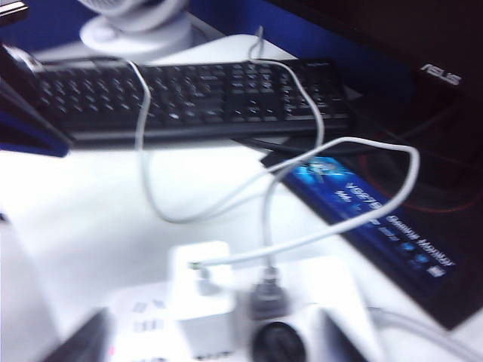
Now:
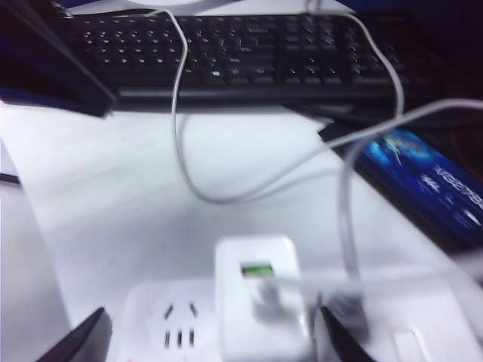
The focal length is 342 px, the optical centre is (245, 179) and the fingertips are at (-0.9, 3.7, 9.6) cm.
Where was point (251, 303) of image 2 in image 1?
[196, 285]
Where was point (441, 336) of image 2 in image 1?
[340, 307]
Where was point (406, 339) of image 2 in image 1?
[315, 312]
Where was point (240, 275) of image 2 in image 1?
[189, 268]
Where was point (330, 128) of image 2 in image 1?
[269, 157]
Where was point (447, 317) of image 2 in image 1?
[345, 292]
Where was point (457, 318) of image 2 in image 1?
[352, 292]
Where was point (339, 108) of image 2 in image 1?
[275, 141]
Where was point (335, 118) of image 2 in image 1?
[273, 149]
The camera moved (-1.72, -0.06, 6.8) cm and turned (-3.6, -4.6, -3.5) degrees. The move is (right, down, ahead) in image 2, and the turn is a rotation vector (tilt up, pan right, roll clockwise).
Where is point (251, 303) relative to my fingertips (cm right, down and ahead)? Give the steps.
Match in image 1: (196, 285)
Lens distortion: small
Without the rotation = (196, 285) rotated by (3.6, 4.6, 3.5) degrees = (219, 259)
Shift in y = 259 - 303 = -44 px
Pixels from centre = 259 - 179 = 80 px
Depth = (focal length * move down - pixels from centre * move ahead) / shift = (342 * (-0.06) - 80 * 6.8) / (-44) = (-20.52 - 544) / (-44) = -564.52 / (-44) = 12.8 cm
Right of the camera = (x - centre x) * depth / focal length = (251 - 245) * 12.8 / 342 = 0.2 cm
Down from the camera = (y - centre y) * depth / focal length = (303 - 179) * 12.8 / 342 = 4.6 cm
From the fingertips = (right, down, depth) - fingertips = (0.2, 4.6, 12.8) - (-0.9, 3.7, 9.6) = (1.1, 0.9, 3.2) cm
Between the fingers? no
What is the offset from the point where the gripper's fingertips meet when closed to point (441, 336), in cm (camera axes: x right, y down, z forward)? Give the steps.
Match in image 1: (340, 307)
Lens distortion: small
Without the rotation = (340, 307) rotated by (3.6, 4.6, 3.5) degrees = (360, 292)
Shift in x = 360 - 441 = -81 px
Pixels from centre = 360 - 245 = 115 px
Depth = (focal length * move right - pixels from centre * move ahead) / shift = (342 * (-1.72) - 115 * 6.8) / (-81) = (-588.24 - 782) / (-81) = -1370.24 / (-81) = 16.9 cm
Right of the camera = (x - centre x) * depth / focal length = (441 - 245) * 16.9 / 342 = 9.7 cm
Down from the camera = (y - centre y) * depth / focal length = (336 - 179) * 16.9 / 342 = 7.8 cm
From the fingertips = (right, down, depth) - fingertips = (9.7, 7.8, 16.9) - (-0.9, 3.7, 9.6) = (10.6, 4.1, 7.3) cm
Between the fingers? no
